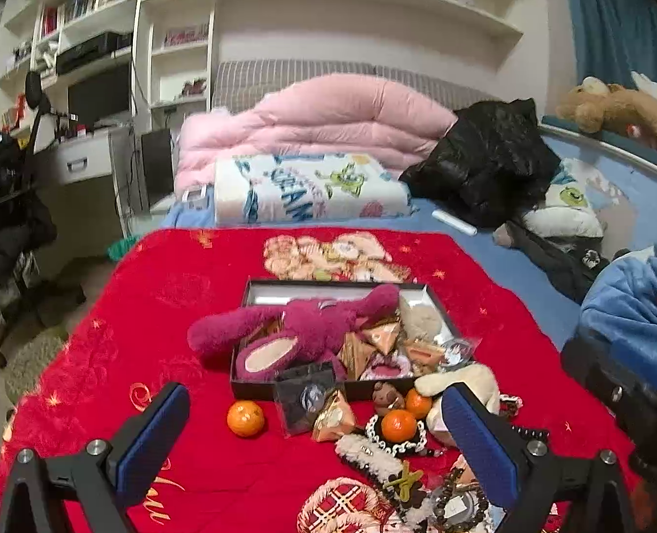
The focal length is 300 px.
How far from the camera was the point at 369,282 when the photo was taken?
0.499 m

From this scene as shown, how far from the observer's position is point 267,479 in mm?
226

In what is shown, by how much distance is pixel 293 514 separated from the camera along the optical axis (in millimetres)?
196

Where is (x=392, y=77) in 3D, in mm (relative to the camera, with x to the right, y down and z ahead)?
(308, -899, 1192)

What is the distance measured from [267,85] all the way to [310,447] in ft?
4.391

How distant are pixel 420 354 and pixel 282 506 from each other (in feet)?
0.766

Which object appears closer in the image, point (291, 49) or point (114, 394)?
point (114, 394)

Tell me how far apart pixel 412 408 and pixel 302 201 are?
621 millimetres

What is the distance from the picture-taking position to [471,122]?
3.087 ft

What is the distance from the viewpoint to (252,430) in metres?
0.261

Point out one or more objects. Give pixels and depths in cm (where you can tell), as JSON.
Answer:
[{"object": "clear plastic case", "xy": [303, 400]}, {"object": "magenta plush bear", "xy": [305, 332], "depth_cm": 34.2}, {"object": "bead bracelet", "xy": [459, 510]}, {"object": "red blanket", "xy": [198, 493], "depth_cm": 19.8}, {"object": "tangerine", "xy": [399, 424], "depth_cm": 26.9}, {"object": "container", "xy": [437, 310]}]

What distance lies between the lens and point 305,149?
111.2cm

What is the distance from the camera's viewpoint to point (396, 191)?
2.944 ft

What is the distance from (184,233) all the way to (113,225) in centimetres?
81.1

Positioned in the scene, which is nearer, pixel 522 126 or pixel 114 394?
pixel 114 394

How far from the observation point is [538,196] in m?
0.862

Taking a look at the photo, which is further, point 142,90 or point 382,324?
point 142,90

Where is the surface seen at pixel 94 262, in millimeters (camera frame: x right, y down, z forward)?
(-1437, -63, 1441)
